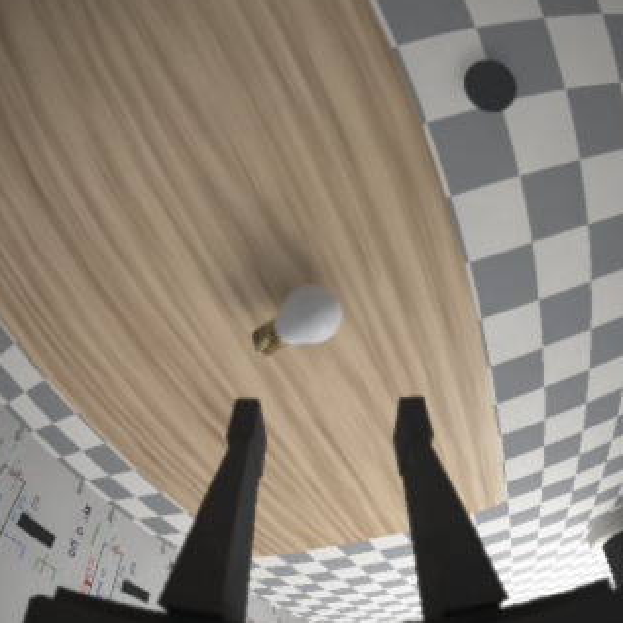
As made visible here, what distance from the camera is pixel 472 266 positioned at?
5.65 inches

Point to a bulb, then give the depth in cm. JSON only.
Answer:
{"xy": [299, 321], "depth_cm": 13.4}

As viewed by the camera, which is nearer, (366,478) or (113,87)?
(113,87)

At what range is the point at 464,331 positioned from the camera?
6.22 inches

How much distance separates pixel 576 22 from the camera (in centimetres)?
8.8

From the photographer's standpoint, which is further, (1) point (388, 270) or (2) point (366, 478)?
(2) point (366, 478)

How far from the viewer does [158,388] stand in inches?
7.18

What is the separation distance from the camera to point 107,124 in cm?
11.8

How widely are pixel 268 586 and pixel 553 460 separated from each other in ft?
1.053

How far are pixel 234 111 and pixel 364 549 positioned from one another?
319 mm

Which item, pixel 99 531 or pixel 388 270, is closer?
pixel 388 270

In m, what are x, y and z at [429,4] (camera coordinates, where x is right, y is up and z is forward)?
(0.036, 0.104, 0.095)

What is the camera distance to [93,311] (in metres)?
0.160

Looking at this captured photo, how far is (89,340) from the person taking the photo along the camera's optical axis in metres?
0.169

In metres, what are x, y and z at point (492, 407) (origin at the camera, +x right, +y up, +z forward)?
(0.096, -0.050, 0.182)

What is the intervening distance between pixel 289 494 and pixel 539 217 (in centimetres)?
21.4

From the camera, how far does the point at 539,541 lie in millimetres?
282

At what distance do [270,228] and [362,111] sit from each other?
54mm

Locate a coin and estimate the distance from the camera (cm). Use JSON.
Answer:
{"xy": [490, 85], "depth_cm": 10.6}
